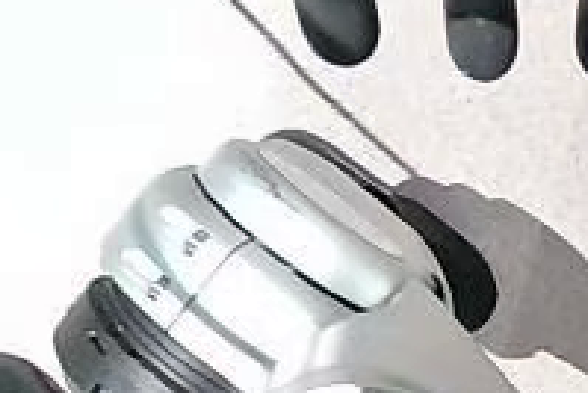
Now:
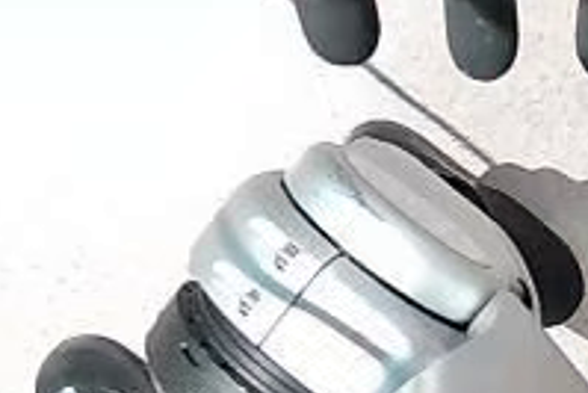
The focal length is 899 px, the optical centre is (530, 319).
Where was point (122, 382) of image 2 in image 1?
out of view
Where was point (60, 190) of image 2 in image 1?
out of view
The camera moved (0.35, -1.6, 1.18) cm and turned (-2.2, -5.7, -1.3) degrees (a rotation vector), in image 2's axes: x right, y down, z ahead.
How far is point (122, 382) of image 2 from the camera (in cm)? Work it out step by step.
Match in image 1: out of view, so can't triangulate
Depth by eye ≈ 58.8 cm
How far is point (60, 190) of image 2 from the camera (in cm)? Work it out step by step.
Match in image 1: out of view, so can't triangulate
Depth by eye ≈ 59.5 cm
